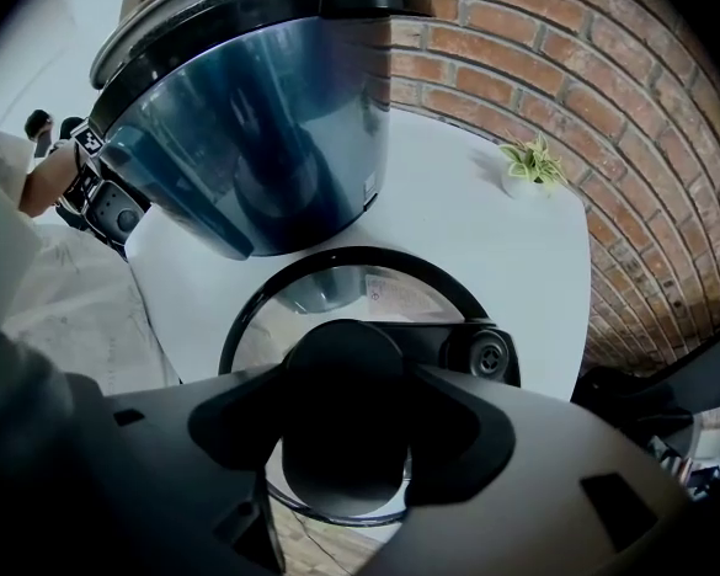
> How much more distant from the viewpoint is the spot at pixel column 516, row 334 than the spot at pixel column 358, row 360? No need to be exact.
about 6 cm
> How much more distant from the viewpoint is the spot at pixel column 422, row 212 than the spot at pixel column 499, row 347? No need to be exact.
about 11 cm
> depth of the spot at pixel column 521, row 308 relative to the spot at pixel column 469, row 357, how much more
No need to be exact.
about 5 cm
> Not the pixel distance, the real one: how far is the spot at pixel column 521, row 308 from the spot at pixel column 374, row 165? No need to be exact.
about 20 cm
